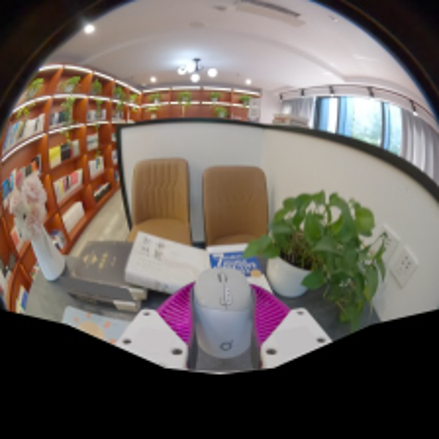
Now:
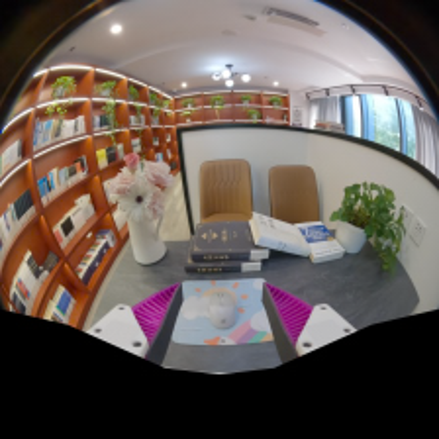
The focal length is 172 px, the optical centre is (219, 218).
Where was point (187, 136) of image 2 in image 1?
[126, 132]
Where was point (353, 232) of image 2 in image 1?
[288, 271]
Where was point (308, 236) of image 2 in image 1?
[220, 268]
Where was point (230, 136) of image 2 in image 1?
[171, 132]
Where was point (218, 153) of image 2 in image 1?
[157, 152]
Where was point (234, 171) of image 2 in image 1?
[170, 172]
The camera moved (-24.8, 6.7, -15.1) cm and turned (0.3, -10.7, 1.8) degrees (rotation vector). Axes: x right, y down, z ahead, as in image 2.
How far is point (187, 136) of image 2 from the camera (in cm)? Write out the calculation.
Same point in image 1: (126, 132)
Lens distortion: too large to triangulate
Depth ~ 129.7 cm
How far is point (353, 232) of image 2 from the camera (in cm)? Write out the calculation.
Same point in image 1: (288, 271)
Lens distortion: too large to triangulate
Depth ~ 45.7 cm
